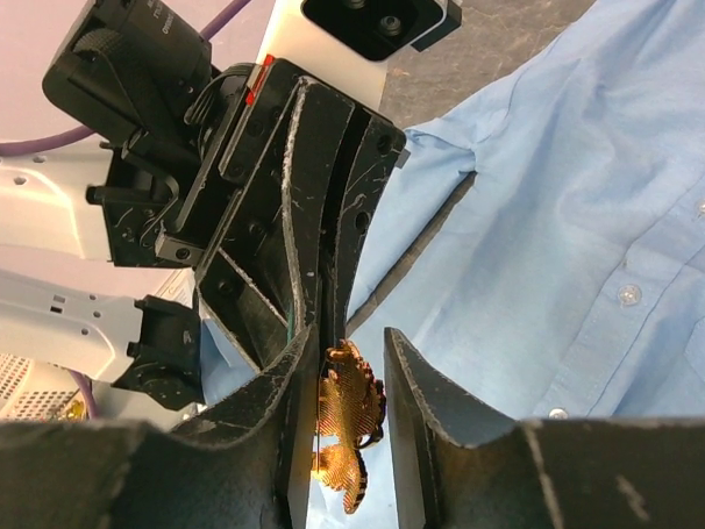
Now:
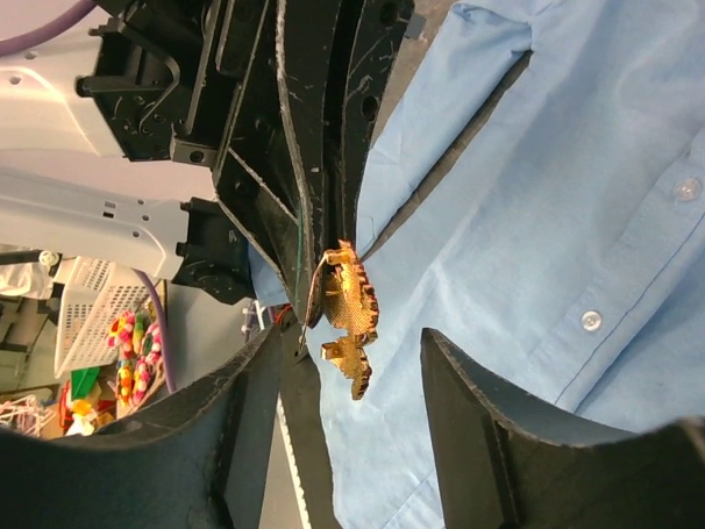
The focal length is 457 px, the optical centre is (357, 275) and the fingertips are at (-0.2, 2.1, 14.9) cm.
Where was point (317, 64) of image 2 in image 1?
[319, 179]
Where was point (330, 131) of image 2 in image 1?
[325, 240]
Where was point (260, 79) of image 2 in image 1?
[260, 188]
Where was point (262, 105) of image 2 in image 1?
[258, 211]
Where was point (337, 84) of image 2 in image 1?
[335, 198]
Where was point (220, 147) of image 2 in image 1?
[209, 246]
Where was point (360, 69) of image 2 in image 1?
[356, 187]
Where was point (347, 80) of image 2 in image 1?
[344, 196]
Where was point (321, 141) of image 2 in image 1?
[317, 247]
